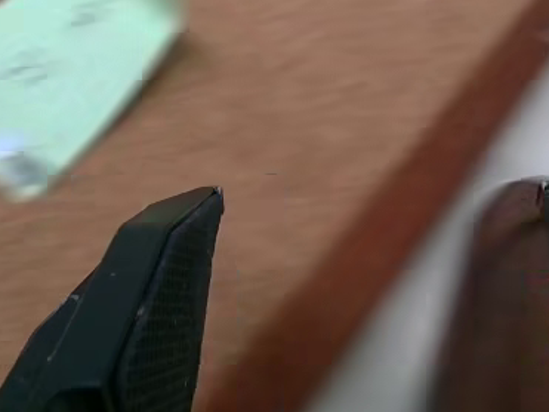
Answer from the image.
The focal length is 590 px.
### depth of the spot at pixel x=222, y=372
~125 millimetres.

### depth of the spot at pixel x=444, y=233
~155 millimetres.

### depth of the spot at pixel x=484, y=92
~174 millimetres.

